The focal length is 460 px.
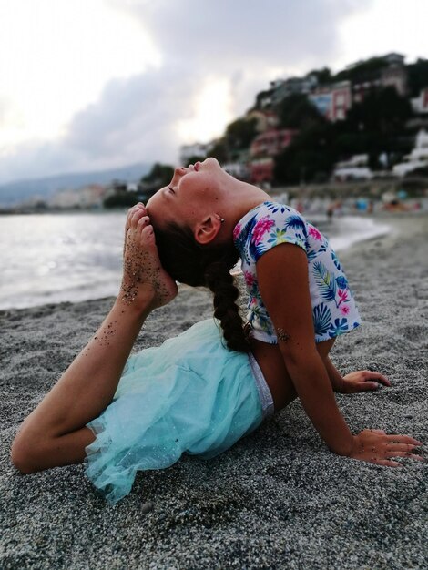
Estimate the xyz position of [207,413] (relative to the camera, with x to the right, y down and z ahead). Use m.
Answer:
(-0.02, 0.40, 1.43)

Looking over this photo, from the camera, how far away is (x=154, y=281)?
1.52 meters

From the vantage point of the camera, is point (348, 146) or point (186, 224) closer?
point (186, 224)

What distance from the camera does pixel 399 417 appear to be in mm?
1725

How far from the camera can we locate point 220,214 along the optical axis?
4.87 ft

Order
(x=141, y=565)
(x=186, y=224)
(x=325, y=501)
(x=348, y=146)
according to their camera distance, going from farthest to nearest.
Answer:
(x=348, y=146) → (x=186, y=224) → (x=325, y=501) → (x=141, y=565)

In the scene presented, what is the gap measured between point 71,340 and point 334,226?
18.3 metres

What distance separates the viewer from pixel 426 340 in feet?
8.42

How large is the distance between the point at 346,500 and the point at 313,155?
170ft

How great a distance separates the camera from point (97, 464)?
1.34 meters

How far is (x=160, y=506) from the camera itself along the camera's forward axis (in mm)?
1249

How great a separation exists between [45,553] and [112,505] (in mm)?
205

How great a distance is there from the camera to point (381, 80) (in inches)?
2266

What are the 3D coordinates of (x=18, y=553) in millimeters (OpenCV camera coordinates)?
(-476, 654, 1117)

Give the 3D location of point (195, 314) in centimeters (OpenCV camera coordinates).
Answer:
(-15, 23, 362)

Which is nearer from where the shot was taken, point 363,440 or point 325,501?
point 325,501

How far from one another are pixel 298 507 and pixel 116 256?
10705mm

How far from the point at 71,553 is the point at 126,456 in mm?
282

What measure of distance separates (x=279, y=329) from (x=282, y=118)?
67.4 metres

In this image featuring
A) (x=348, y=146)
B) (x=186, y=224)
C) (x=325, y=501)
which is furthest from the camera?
(x=348, y=146)

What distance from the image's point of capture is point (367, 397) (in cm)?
195

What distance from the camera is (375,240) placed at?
12.5 m
